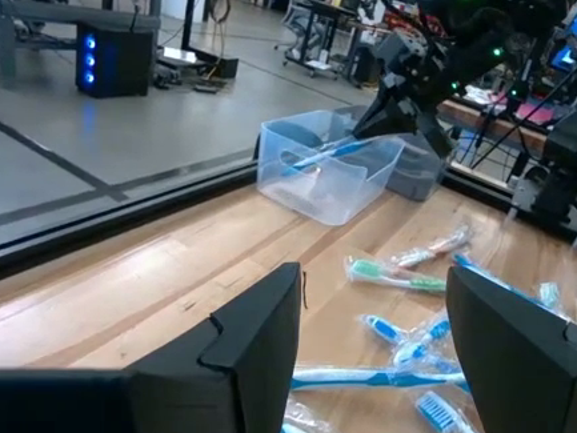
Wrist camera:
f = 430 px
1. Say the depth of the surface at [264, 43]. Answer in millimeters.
It's 5675 millimeters away.
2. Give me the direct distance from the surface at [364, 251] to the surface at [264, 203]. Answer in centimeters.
That's roughly 13 centimeters.
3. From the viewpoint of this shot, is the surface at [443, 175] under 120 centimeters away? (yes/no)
Yes.
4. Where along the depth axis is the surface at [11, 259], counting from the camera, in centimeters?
The surface at [11, 259] sits about 33 centimeters away.
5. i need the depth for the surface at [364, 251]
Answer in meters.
Maybe 0.47 meters.
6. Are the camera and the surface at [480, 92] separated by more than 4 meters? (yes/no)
No.
